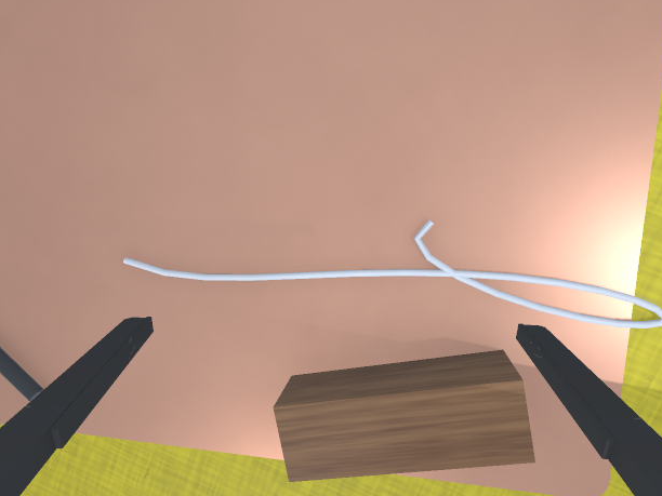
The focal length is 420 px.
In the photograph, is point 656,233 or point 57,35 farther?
point 57,35

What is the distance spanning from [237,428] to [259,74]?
18.2 cm

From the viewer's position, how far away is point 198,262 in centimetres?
21.9

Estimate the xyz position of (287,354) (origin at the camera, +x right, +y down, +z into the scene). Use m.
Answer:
(-0.023, 0.055, 0.218)

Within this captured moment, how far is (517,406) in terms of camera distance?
170mm

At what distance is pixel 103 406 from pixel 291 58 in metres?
0.212

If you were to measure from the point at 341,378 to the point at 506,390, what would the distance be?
74 mm

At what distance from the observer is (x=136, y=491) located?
0.244 metres

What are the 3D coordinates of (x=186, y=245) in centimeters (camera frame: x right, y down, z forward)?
(-7.4, -0.1, 21.8)

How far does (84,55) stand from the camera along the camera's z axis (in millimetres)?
214

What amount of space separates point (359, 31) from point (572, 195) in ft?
0.394

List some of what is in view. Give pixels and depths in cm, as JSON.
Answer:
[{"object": "block", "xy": [405, 418], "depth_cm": 17.8}]

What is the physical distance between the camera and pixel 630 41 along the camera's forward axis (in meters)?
0.175

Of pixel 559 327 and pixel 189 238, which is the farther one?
pixel 189 238

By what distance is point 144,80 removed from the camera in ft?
0.690

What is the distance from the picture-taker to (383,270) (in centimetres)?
20.1

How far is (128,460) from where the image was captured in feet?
0.793
